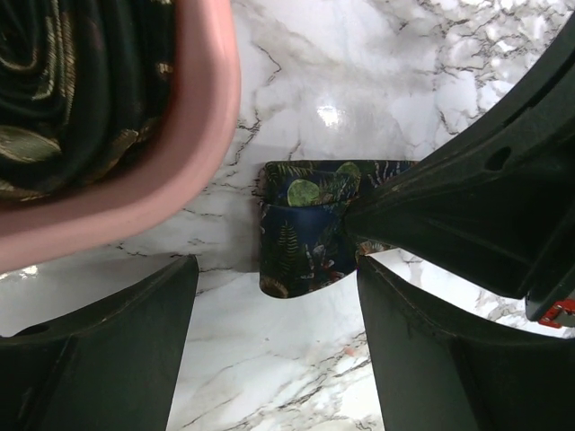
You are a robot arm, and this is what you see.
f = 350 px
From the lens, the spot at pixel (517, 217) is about 12.7 centimeters away.
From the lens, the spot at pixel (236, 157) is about 15.9 centimeters away.
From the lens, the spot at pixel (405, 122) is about 20.9 centimeters away.
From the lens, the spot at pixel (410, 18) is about 19.5 centimeters away.
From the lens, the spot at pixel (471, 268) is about 14.8 centimeters away.
